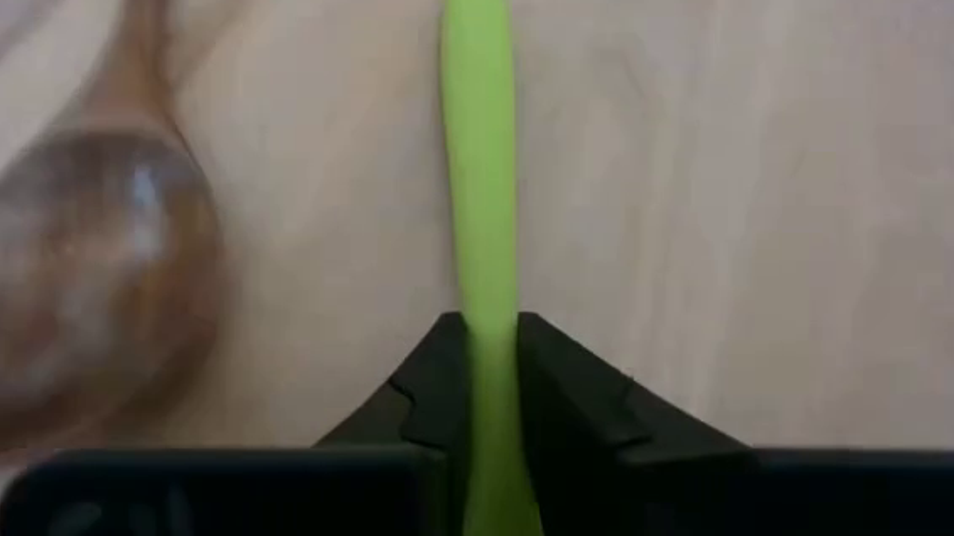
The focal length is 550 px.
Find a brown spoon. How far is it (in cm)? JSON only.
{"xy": [53, 300], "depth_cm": 9.4}
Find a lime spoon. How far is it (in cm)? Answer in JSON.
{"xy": [479, 137], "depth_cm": 11.6}
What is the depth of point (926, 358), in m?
0.105
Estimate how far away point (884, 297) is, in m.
0.110
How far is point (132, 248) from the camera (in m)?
0.101
